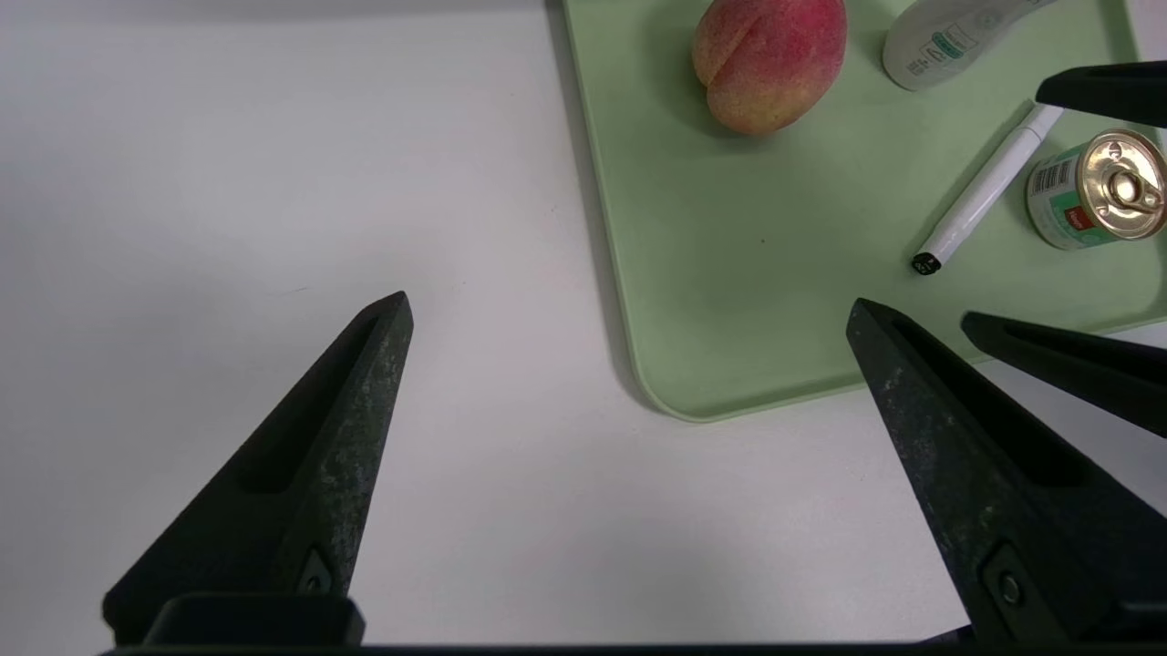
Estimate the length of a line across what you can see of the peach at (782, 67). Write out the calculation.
Real size ≈ 6.7 cm
Endpoints: (695, 67), (841, 67)
Size in the image = 841 − 695 = 146 px
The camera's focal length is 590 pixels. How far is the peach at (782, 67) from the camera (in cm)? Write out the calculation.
Depth = focal length × real size ÷ size in the image = 590 × 6.7 ÷ 146 = 27.1 cm
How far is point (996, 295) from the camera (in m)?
0.347
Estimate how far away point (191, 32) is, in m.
0.264
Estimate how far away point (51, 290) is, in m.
0.240
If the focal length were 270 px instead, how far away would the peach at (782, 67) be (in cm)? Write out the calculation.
Depth = focal length × real size ÷ size in the image = 270 × 6.7 ÷ 146 = 12.4 cm
